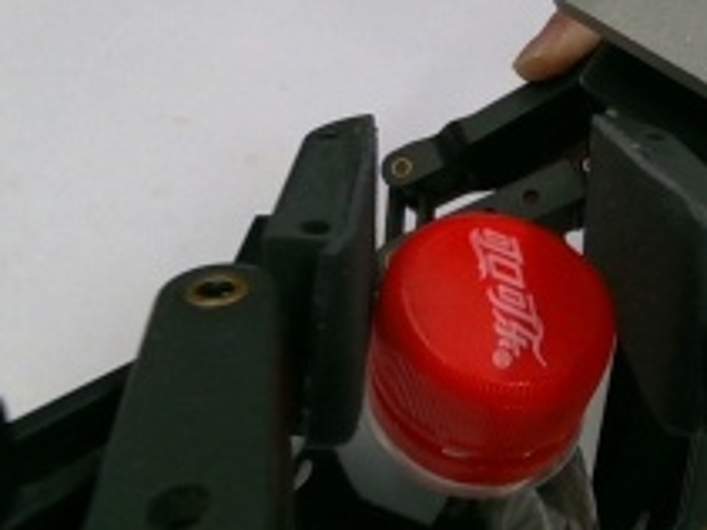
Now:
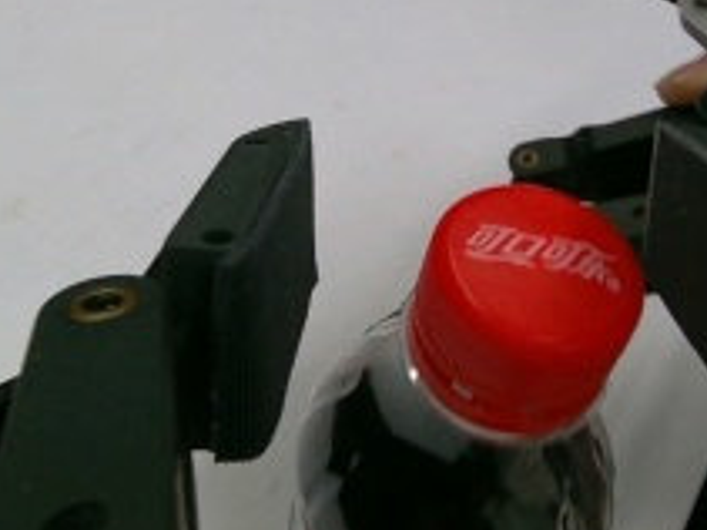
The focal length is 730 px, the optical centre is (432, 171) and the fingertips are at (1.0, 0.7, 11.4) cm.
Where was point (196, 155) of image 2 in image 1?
[37, 201]
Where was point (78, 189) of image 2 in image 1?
out of view
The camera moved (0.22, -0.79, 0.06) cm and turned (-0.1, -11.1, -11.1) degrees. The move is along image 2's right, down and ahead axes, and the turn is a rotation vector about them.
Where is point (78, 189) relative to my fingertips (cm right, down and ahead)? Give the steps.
Match in image 1: out of view, so can't triangulate
Depth ~ 30.5 cm
Right of the camera = (x - centre x) * depth / focal length = (78 - 432) * 30.5 / 730 = -14.8 cm
Down from the camera = (y - centre y) * depth / focal length = (189 - 171) * 30.5 / 730 = 0.8 cm
From the fingertips = (right, down, depth) - fingertips = (-14.8, 0.8, 30.5) - (1.0, 0.7, 11.4) = (-15.8, 0.1, 19.1) cm
Would closing now pinch that exact spot? no
